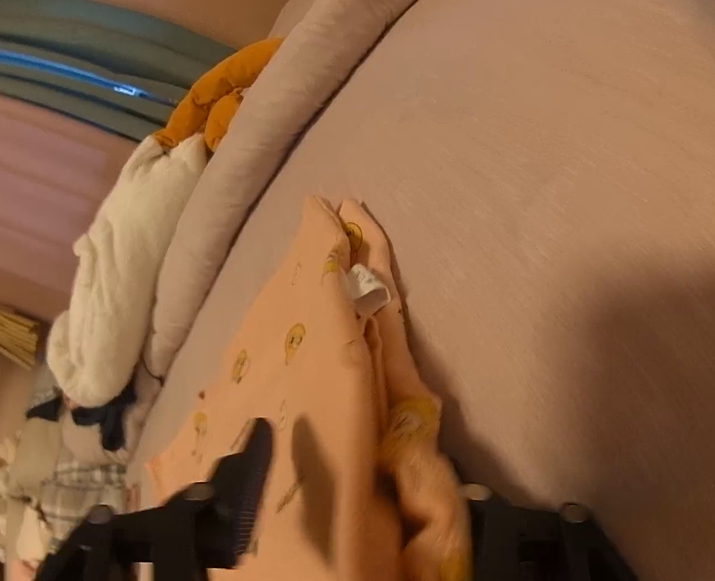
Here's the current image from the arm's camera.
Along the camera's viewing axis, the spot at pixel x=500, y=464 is 8 centimetres out.
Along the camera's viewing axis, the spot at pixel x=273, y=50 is 50 centimetres out.
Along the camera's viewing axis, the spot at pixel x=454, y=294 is 12 centimetres out.
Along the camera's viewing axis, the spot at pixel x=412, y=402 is 11 centimetres out.
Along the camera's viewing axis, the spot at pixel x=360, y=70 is 33 centimetres out.
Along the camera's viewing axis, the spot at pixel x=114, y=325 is 47 centimetres out.
